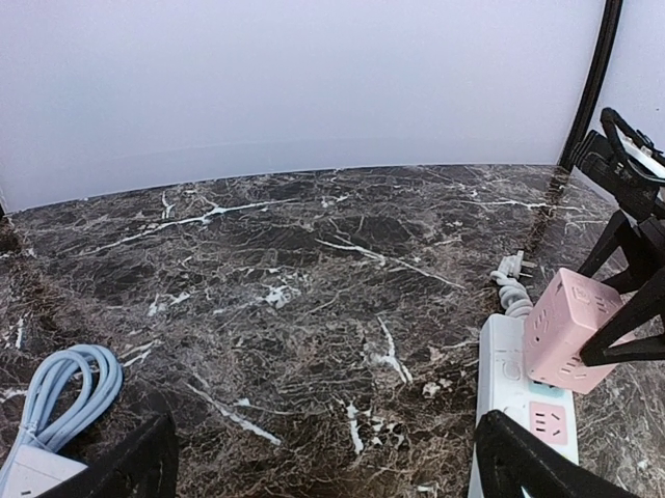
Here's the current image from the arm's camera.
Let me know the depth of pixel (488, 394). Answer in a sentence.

The estimated depth of pixel (488, 394) from the camera is 227 millimetres.

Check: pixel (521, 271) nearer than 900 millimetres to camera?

yes

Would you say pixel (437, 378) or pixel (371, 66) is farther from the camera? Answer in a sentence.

Measured from the camera, the farther of pixel (437, 378) and pixel (371, 66) is pixel (371, 66).

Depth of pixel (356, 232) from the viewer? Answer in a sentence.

Along the camera's viewing axis, pixel (356, 232) is 414 millimetres out.

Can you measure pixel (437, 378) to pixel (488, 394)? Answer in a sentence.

As the crow flies, pixel (437, 378) to pixel (488, 394) is 49 millimetres.

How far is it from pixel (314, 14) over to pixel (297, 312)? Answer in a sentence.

The segment joining pixel (314, 14) and pixel (297, 312) has a length of 391 millimetres.

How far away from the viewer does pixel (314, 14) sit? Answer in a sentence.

The camera is separated from pixel (314, 14) by 414 millimetres.

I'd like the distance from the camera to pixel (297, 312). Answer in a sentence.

From where the picture was taken, pixel (297, 312) is about 314 millimetres away.

